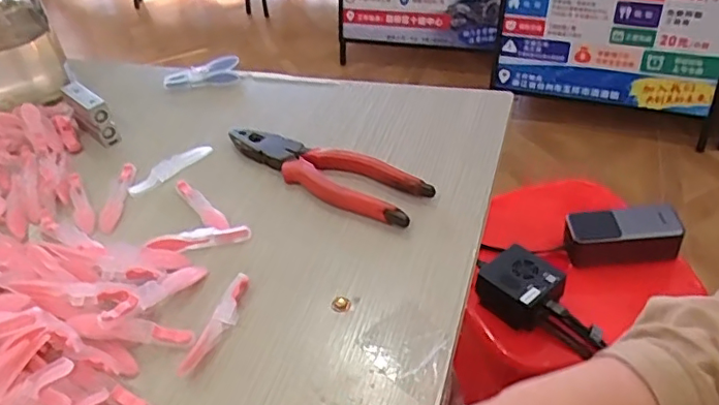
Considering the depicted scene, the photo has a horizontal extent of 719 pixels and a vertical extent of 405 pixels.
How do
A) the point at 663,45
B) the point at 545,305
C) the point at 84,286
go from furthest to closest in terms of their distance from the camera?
the point at 663,45, the point at 545,305, the point at 84,286

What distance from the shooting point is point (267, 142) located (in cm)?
49.1

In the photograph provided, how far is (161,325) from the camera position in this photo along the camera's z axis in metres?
0.37

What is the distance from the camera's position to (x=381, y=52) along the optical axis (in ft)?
6.91

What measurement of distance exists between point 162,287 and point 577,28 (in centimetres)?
152.3

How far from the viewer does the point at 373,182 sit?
0.46 meters

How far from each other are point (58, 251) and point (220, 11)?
246.7cm

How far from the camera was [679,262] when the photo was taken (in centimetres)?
69.8

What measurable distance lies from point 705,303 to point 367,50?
1920 mm

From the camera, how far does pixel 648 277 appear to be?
70.5 cm

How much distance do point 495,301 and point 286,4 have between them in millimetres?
2102

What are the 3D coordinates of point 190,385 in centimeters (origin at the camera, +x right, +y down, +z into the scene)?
(-9.7, 10.6, 33.9)

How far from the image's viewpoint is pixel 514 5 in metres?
1.62

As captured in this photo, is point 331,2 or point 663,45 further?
point 331,2

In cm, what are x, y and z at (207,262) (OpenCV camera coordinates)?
(-10.6, 4.2, 41.0)

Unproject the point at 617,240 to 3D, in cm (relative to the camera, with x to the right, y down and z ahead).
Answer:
(30.1, 4.4, 68.7)

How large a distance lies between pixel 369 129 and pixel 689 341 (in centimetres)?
29.7

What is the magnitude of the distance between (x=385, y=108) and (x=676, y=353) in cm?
30.8

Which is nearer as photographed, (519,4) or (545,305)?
(545,305)

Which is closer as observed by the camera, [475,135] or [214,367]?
[214,367]

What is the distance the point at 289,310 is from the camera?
0.38m

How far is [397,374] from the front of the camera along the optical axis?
12.97 inches

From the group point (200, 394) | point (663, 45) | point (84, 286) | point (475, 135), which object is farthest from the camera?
point (663, 45)
